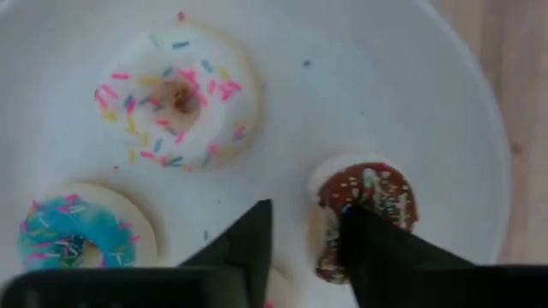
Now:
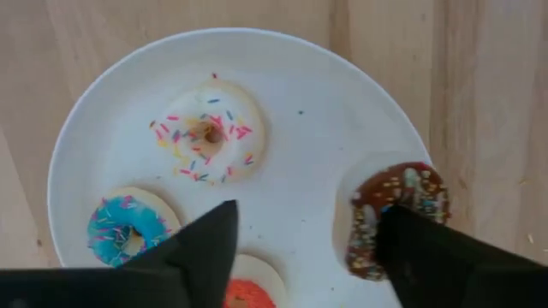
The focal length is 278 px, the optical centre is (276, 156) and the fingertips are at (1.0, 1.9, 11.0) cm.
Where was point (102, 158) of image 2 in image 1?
[28, 145]
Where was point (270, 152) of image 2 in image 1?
[268, 121]
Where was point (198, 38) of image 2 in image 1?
out of view
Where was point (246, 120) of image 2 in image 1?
[232, 72]
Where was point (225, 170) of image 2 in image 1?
[206, 150]
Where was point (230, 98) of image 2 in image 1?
[206, 40]
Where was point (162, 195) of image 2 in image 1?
[122, 191]
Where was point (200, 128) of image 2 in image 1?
[166, 92]
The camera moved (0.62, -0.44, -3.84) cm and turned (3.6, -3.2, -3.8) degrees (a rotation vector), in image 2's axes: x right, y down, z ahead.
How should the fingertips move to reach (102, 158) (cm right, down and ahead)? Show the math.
In image 1: (28, 145)
Lens distortion: small
Without the rotation = (28, 145) rotated by (-3.6, 3.2, 3.8) degrees = (56, 147)
Disparity in x = 56 - 102 = -46 px
Pixels from centre = 56 - 276 = -220 px
Depth = (focal length * move right - pixels from centre * move ahead) / disparity = (278 * 0.62 - (-220) * (-3.84)) / (-46) = (172.36 - 844.8) / (-46) = -672.44 / (-46) = 14.6 cm
Right of the camera = (x - centre x) * depth / focal length = (102 - 276) * 14.6 / 278 = -9.1 cm
Down from the camera = (y - centre y) * depth / focal length = (158 - 156) * 14.6 / 278 = 0.1 cm
Offset = (right, down, depth) - fingertips = (-9.1, 0.1, 14.6) - (1.0, 1.9, 11.0) = (-10.1, -1.8, 3.6) cm
Between the fingers? no
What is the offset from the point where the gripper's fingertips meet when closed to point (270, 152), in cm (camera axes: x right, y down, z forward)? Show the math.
In image 1: (268, 121)
Lens distortion: small
Without the rotation = (268, 121) rotated by (-3.6, 3.2, 3.8) degrees = (285, 139)
Disparity in x = 285 - 270 = 15 px
Pixels from centre = 285 - 276 = 9 px
Depth = (focal length * move right - pixels from centre * move ahead) / disparity = (278 * 0.62 - 9 * (-3.84)) / 15 = (172.36 - (-34.56)) / 15 = 206.92 / 15 = 13.8 cm
Right of the camera = (x - centre x) * depth / focal length = (270 - 276) * 13.8 / 278 = -0.3 cm
Down from the camera = (y - centre y) * depth / focal length = (152 - 156) * 13.8 / 278 = -0.2 cm
Offset = (right, down, depth) - fingertips = (-0.3, -0.2, 13.8) - (1.0, 1.9, 11.0) = (-1.3, -2.1, 2.8) cm
Between the fingers? no
